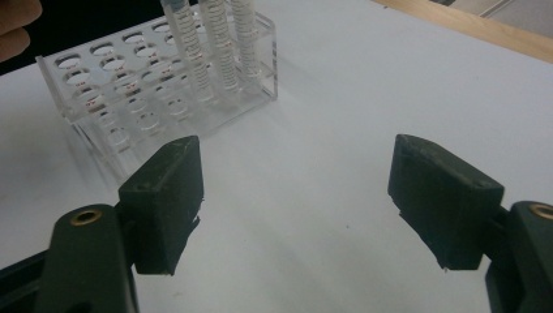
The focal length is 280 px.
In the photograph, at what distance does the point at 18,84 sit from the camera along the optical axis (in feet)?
0.980

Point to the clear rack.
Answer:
[118,98]

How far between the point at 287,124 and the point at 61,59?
0.173 metres

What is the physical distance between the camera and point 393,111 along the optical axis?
0.252 m

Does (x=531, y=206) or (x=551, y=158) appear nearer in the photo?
(x=531, y=206)

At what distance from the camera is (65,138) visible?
0.246 metres

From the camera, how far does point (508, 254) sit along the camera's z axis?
6.4cm

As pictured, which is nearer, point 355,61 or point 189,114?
point 189,114

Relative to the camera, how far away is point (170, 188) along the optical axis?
77mm

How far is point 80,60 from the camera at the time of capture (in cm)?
20.0

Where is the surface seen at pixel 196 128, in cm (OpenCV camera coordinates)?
(-6.6, -2.3, 23.6)

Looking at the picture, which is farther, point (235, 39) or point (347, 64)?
point (347, 64)

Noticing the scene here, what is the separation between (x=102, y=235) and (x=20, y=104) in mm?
312

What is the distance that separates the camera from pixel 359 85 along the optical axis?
10.87 inches

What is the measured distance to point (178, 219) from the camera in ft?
0.265

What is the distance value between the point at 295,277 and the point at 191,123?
0.141m

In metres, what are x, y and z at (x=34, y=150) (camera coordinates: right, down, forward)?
(-0.205, -0.005, 0.239)

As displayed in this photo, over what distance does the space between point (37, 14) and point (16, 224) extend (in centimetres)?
14.2
